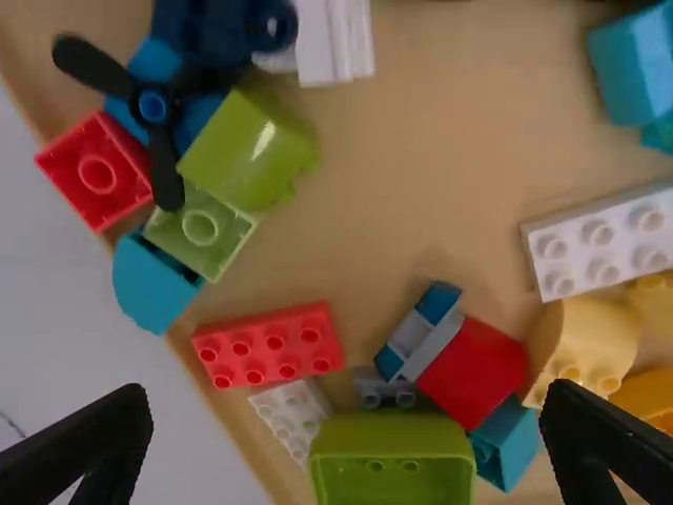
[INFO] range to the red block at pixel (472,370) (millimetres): 164
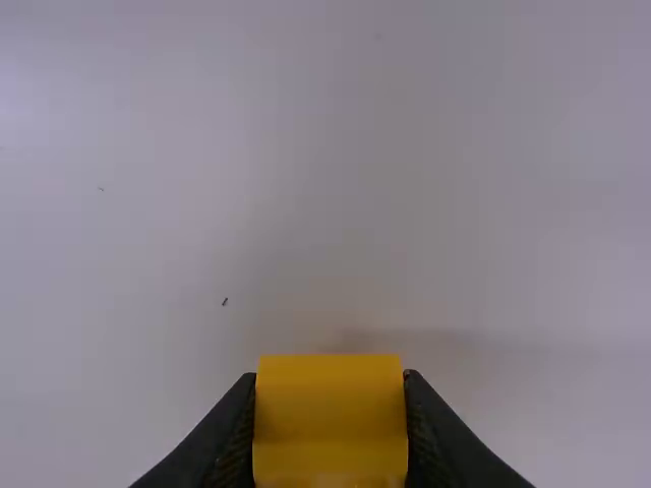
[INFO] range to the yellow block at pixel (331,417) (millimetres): 81
